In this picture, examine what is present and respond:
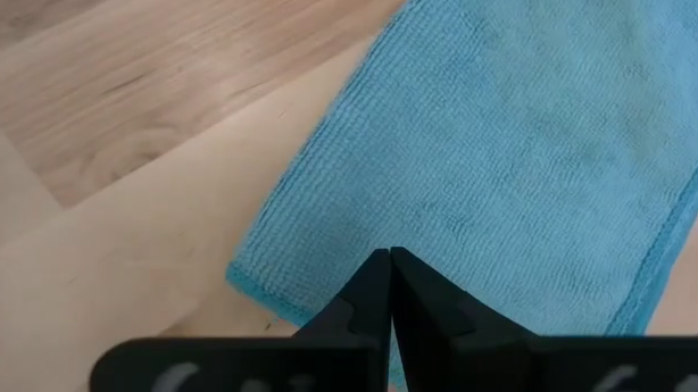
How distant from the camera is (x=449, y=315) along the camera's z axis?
0.064 metres

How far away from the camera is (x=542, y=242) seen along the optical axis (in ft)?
0.441

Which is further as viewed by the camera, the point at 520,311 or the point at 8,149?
the point at 520,311

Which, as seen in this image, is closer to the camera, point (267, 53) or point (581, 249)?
point (267, 53)

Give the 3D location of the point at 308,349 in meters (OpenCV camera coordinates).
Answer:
(-0.004, 0.014, 0.034)

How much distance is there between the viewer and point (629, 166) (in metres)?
0.142

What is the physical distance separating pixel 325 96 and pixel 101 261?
3.22 inches

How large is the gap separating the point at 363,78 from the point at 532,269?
0.091 metres

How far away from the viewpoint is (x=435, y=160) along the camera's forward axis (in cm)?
12.4

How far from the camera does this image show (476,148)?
0.417 feet

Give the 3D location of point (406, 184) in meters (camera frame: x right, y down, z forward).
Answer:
(0.019, -0.004, 0.121)

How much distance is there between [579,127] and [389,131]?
7.5cm

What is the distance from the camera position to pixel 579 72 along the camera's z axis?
136mm

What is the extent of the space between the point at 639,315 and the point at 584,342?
149 mm

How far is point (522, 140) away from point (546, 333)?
7.3 cm

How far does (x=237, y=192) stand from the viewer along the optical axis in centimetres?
11.2

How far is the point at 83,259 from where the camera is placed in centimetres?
10.3

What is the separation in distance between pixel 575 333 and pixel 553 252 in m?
0.034

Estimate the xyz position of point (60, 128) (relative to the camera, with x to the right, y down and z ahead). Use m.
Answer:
(-0.079, -0.018, 0.101)

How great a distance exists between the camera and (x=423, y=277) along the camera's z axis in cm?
8.2

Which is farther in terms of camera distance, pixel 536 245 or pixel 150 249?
pixel 536 245
